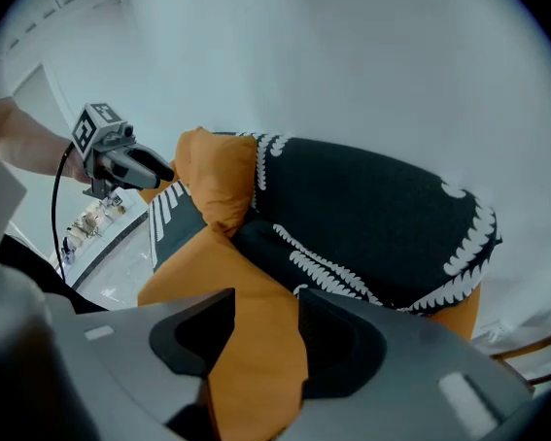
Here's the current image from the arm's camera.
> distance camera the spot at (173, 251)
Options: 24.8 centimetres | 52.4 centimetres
52.4 centimetres
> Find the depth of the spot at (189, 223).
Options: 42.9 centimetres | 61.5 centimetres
61.5 centimetres
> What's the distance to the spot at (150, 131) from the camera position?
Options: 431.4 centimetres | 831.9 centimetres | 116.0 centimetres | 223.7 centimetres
116.0 centimetres
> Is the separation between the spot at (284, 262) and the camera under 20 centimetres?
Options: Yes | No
No
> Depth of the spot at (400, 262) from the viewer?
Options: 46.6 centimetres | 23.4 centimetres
23.4 centimetres
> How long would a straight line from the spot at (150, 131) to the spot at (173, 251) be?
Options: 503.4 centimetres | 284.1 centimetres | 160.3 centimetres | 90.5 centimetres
160.3 centimetres
